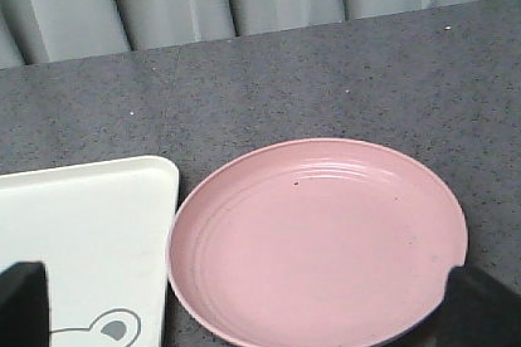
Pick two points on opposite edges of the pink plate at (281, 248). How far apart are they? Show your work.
Real size: about 19.4 cm
Edges: (169, 248), (466, 248)
Size in pixels = 466 - 169 = 297 px
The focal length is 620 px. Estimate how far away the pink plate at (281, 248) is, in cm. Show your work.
Distance = focal length * real size / size in pixels = 620 * 19.4 / 297 = 40.5 cm
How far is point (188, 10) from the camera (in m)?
0.729
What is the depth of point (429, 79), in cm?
60.0
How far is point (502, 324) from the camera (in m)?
0.097
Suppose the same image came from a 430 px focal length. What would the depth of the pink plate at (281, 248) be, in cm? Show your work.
Distance = focal length * real size / size in pixels = 430 * 19.4 / 297 = 28.1 cm
